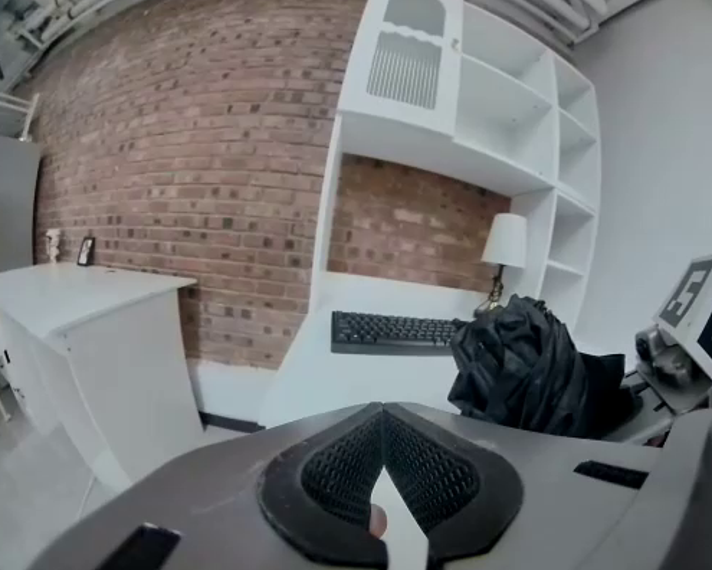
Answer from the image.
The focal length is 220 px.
Between point (315, 351) and point (299, 415), how far is it (m)? Round it.
Answer:
0.14 m
What's the z-distance of point (315, 351) from the camera (m)? Round it.
Answer:
0.35 m
Pick the farther one: point (551, 287) or point (219, 400).
Answer:
Point (219, 400)
Find the depth of point (220, 202). [m] Round it.
Answer:
0.76 m
Guess how far point (299, 415) is from the lens. [m] Round it.
Answer:
0.21 m
How far is point (327, 472) from where the picture was taken (m)? Round it.
Answer:
0.06 m
the depth at point (236, 383) (m)? Round it.
Answer:
0.88 m
